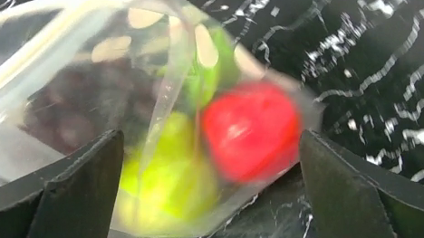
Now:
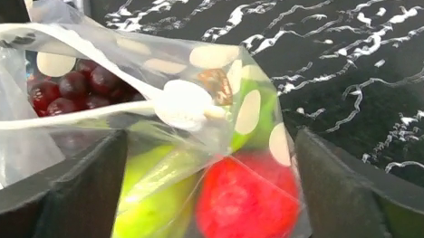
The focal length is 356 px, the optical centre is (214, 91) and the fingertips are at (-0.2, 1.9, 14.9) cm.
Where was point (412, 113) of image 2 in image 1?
[315, 47]
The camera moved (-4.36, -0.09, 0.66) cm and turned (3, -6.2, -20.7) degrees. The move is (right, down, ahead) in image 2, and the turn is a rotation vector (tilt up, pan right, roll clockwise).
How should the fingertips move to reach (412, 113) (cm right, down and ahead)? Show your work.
Match in image 1: (315, 47)
Lens distortion: small
Corrected for the turn = (315, 47) rotated by (-3, 6.2, 20.7) degrees = (363, 111)
Parallax in x = 363 - 412 = -49 px
Pixels from centre = 363 - 214 = 149 px
Depth = (focal length * move right - pixels from centre * move ahead) / parallax = (356 * (-4.36) - 149 * 0.66) / (-49) = (-1552.16 - 98.34) / (-49) = -1650.5 / (-49) = 33.7 cm
Right of the camera: about 18.9 cm
Down from the camera: about 2.1 cm
From the fingertips = (right, down, depth) - fingertips = (18.9, 2.1, 33.7) - (-0.2, 1.9, 14.9) = (19.1, 0.2, 18.8) cm
Between the fingers? no
